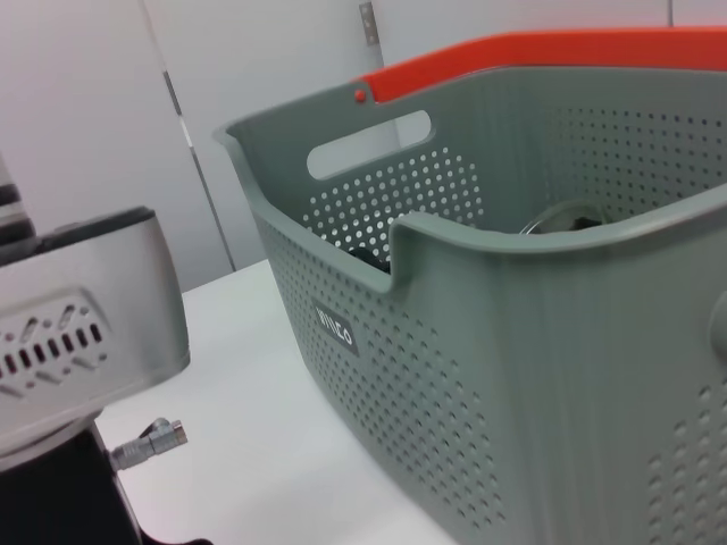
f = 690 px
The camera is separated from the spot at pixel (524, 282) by 20.6 centimetres.
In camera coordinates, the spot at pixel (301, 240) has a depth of 34.6 centimetres.
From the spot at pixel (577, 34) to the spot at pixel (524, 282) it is 33.2 centimetres.
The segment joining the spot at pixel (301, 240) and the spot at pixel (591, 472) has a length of 17.6 centimetres.
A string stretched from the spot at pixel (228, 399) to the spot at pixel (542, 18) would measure 37.5 centimetres.
